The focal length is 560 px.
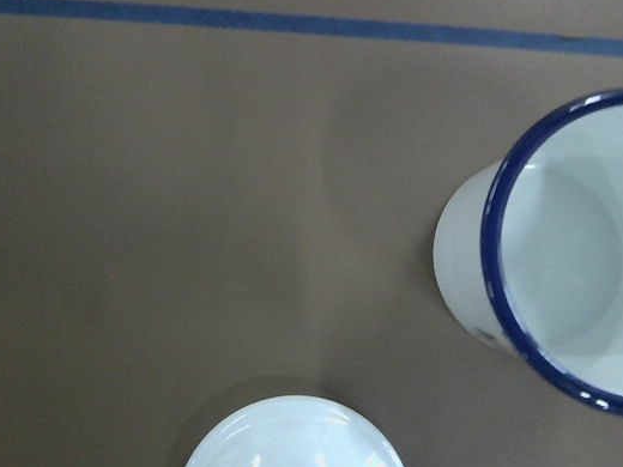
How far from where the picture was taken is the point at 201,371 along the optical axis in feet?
0.877

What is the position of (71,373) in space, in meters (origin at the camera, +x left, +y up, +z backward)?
(0.113, -0.066, -0.266)

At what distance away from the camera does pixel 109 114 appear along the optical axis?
274 millimetres

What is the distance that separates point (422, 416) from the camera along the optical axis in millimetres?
267

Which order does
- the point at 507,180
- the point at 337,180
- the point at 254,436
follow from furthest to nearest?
1. the point at 337,180
2. the point at 254,436
3. the point at 507,180

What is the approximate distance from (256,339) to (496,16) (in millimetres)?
203

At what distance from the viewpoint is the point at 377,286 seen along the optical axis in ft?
0.890

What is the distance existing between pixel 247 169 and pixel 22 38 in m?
0.126

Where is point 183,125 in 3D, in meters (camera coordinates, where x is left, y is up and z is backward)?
(0.062, 0.053, -0.274)

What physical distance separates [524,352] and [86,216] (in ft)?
0.672

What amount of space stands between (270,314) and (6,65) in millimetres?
175

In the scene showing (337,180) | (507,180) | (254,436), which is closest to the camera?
(507,180)

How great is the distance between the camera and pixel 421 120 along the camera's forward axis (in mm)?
277

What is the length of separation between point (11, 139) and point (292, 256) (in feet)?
0.478

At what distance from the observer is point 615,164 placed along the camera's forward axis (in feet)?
0.761

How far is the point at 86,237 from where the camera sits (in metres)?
0.270

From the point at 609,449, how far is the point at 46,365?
27.4 cm

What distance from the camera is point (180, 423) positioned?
266mm

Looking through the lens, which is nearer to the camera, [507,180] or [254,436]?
[507,180]

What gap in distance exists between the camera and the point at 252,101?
276 mm

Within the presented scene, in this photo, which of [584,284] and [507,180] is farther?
[584,284]

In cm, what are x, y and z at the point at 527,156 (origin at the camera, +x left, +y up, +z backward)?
(-7.0, 2.5, -17.9)

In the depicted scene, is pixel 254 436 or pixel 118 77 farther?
pixel 118 77
